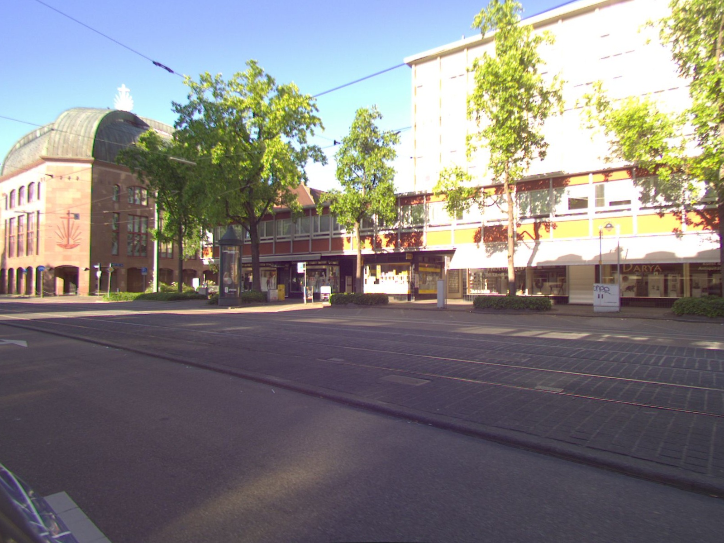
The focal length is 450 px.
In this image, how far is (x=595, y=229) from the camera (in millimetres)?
25466

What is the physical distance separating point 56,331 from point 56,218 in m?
51.5

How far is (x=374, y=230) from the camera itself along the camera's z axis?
35.2 metres

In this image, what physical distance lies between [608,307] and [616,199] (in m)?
7.12

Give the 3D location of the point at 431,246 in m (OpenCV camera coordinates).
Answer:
(5.01, -1.77, 32.35)

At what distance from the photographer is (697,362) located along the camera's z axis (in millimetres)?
7502

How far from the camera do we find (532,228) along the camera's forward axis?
2776 centimetres

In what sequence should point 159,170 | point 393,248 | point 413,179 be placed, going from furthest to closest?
point 413,179, point 159,170, point 393,248

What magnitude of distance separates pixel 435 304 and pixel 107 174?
48.4 m

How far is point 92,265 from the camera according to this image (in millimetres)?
56812

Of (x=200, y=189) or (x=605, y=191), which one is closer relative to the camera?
(x=605, y=191)

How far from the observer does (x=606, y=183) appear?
25255 millimetres

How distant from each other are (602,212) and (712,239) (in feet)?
17.6

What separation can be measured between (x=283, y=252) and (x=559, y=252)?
23.9 m

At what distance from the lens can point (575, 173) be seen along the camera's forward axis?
26.2 meters

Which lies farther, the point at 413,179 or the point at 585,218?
the point at 413,179

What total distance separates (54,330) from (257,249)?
23.6m

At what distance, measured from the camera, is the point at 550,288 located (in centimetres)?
2977

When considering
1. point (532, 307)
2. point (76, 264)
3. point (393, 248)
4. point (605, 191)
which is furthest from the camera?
point (76, 264)

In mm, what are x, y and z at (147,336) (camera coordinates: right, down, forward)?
(-5498, 1621, 11902)

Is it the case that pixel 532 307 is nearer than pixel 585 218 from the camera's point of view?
Yes

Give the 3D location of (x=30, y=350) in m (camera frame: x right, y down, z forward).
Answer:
(-7.15, 1.65, 10.12)

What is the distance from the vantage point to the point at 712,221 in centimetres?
2205
